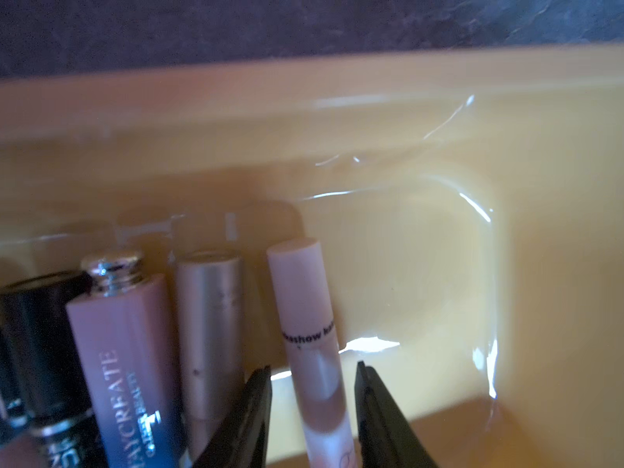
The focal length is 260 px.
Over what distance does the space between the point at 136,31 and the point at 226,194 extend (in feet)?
0.182

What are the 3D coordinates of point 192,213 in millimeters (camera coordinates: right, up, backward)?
(-41, 7, -91)

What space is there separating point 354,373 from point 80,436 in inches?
3.64

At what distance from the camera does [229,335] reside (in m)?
0.083

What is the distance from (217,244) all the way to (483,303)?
0.116 metres

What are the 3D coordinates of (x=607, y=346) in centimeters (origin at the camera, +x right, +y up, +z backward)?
(9.7, -3.5, -8.6)

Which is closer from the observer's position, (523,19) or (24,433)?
(24,433)

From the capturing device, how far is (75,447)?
7.7 cm

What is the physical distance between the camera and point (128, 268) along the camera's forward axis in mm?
77

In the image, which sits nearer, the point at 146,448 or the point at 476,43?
the point at 146,448

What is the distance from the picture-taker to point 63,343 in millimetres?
74

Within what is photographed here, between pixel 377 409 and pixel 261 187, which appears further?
pixel 261 187

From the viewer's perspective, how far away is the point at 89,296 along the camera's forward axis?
0.074 meters

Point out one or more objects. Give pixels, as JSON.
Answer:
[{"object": "box", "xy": [549, 243]}]

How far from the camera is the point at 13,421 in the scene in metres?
0.076

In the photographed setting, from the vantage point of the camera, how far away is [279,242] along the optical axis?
9.8 centimetres

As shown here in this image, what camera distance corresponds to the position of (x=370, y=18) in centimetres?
9.5

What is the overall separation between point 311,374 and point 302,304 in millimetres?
24
